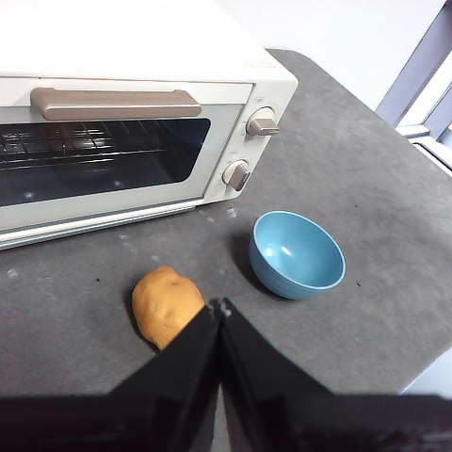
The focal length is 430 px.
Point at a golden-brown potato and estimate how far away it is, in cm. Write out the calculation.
Position in the image: (166, 305)
Opposite edges: (138, 328), (187, 277)
Size in the image = √((187 - 138)² + (328 - 277)²) = 71 px
Actual size ≈ 6.6 cm
Distance from the camera = focal length · actual size / size in the image = 430 · 6.6 / 71 = 40.0 cm
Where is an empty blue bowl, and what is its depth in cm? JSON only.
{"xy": [297, 255], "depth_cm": 56.1}
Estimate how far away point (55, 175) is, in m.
0.389
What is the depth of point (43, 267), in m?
0.438
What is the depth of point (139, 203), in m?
0.488
